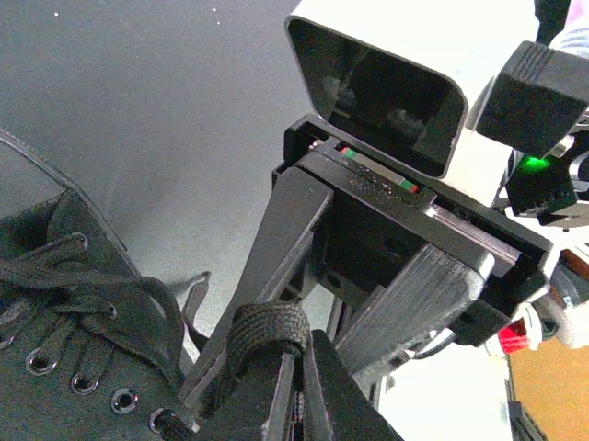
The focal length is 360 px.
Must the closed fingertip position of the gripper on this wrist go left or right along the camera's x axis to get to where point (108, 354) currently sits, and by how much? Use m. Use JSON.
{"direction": "left", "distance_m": 0.075}

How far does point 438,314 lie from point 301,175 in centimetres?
5.8

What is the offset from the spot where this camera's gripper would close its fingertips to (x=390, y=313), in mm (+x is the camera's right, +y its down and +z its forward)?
(25, -8, 3)

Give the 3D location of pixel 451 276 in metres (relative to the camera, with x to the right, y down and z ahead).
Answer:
(0.042, 0.014, 0.098)

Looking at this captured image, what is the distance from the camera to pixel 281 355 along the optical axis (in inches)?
2.95

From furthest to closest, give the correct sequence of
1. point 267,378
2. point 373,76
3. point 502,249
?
1. point 502,249
2. point 373,76
3. point 267,378

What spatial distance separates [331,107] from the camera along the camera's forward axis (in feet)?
0.395

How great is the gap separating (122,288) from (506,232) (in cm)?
15.2

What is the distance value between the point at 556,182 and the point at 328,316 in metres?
0.219

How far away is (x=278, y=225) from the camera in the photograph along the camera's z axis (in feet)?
0.371

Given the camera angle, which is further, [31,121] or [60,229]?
[31,121]

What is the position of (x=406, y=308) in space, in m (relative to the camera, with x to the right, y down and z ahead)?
(0.030, 0.023, 0.099)

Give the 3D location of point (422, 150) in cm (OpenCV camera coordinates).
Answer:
(3.8, -2.2, 10.7)

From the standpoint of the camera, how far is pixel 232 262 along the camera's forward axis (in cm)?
27.0

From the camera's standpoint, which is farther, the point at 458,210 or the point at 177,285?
the point at 177,285

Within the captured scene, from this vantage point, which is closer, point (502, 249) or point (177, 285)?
point (502, 249)

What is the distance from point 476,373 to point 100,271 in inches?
25.55

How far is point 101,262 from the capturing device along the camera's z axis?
156mm

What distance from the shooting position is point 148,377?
5.82 inches

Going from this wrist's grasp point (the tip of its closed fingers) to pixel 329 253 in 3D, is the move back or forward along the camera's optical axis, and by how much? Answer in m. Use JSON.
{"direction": "forward", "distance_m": 0.049}

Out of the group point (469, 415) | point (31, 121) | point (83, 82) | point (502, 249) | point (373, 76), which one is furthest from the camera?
point (469, 415)

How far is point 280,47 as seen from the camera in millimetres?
418

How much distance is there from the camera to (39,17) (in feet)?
0.687

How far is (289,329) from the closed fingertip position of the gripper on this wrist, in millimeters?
21

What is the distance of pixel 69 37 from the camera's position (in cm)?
22.1

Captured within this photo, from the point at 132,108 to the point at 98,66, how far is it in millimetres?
31

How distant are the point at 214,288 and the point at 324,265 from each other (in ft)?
0.406
